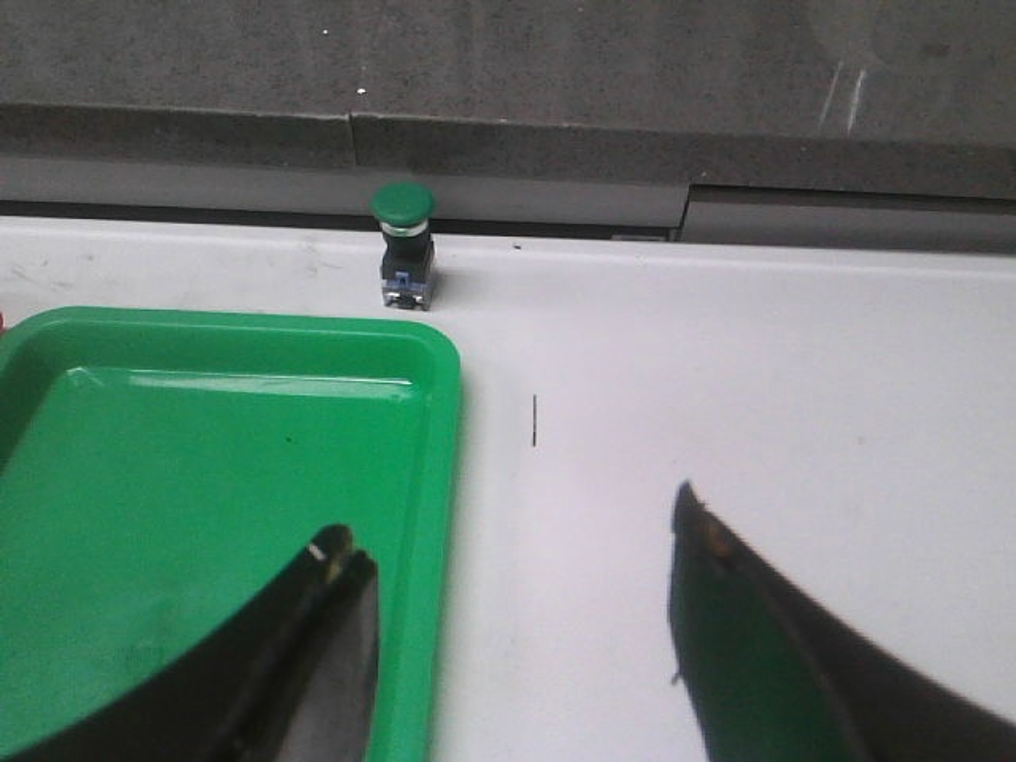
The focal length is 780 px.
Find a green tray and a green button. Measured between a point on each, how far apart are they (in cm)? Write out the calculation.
Green tray: at (181, 445), depth ≈ 43.1 cm
Green button: at (400, 205), depth ≈ 46.6 cm
Difference in the image plane ≈ 18.0 cm
Depth difference = 46.6 - 43.1 = 3.5 cm
Total distance = sqrt(difference in the image plane^2 + depth difference^2) = sqrt(18.0^2 + 3.5^2) = 18.3 cm
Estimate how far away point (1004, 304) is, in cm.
52.9
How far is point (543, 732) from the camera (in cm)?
33.7
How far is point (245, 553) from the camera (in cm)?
38.9
